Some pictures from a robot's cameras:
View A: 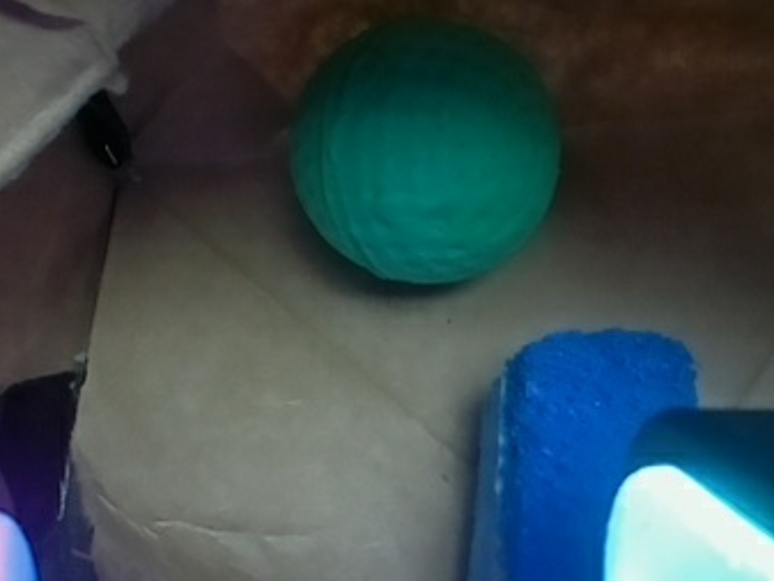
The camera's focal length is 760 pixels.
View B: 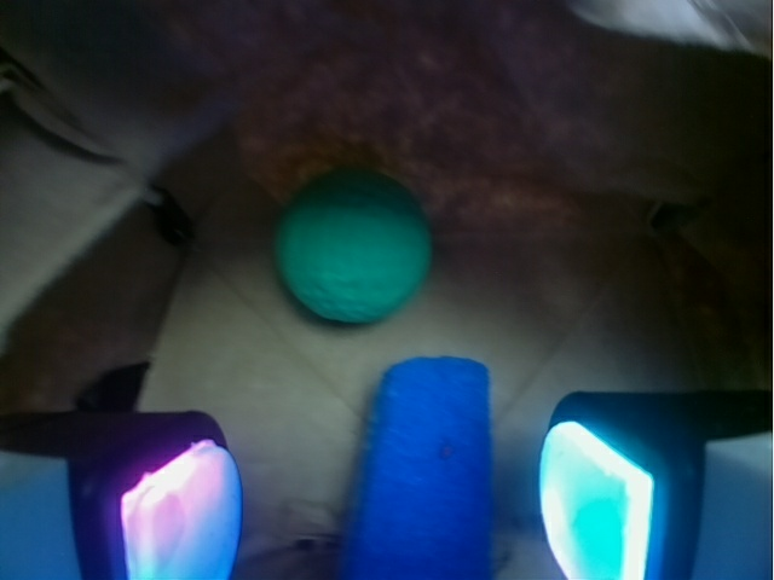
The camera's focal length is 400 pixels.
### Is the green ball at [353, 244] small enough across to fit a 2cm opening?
No

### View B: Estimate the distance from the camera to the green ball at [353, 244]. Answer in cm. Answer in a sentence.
That's 9.2cm.

